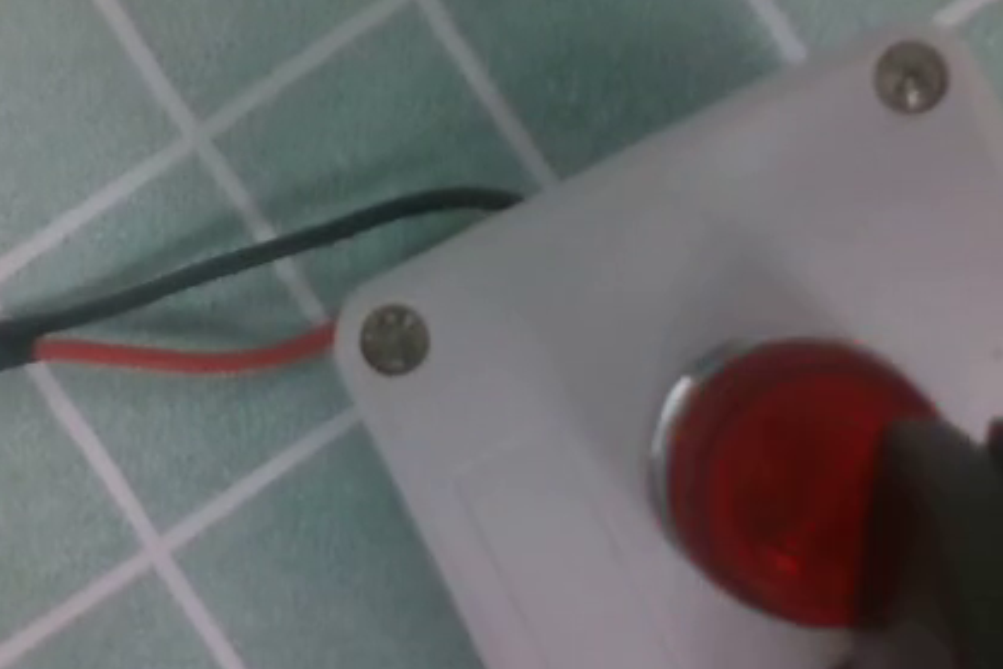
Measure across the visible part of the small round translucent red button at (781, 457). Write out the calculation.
Real size ≈ 2.5 cm
Endpoints: (729, 592), (827, 340)
Size in the image = √((827 - 729)² + (592 - 340)²) = 270 px
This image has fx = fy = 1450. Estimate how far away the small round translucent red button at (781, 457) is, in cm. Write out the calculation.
Distance = focal length · real size / size in the image = 1450 · 2.5 / 270 = 13.4 cm
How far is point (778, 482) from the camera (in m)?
0.131
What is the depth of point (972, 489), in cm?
10.0
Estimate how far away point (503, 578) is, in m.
0.153
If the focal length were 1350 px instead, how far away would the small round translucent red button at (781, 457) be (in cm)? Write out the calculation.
Distance = focal length · real size / size in the image = 1350 · 2.5 / 270 = 12.5 cm
